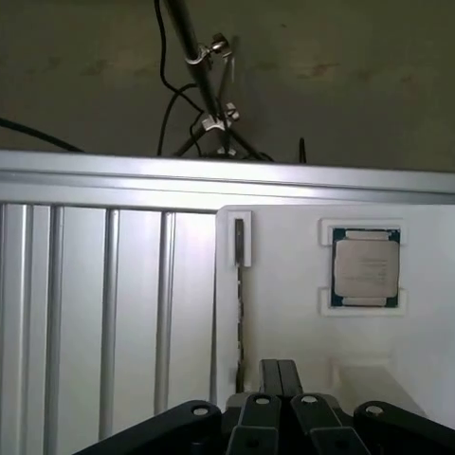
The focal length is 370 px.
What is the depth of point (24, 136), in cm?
112.2
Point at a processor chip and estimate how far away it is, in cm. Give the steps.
Pixel: (366, 253)
Opposite edges: (364, 305), (366, 229)
Apparent size = sqrt((366 - 364)**2 + (305 - 229)**2) = 76 px
True size ~ 5.0 cm
Distance from the camera = focal length * true size / apparent size = 370 * 5.0 / 76 = 24.3 cm
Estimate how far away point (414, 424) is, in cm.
9.4
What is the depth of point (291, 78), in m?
1.14
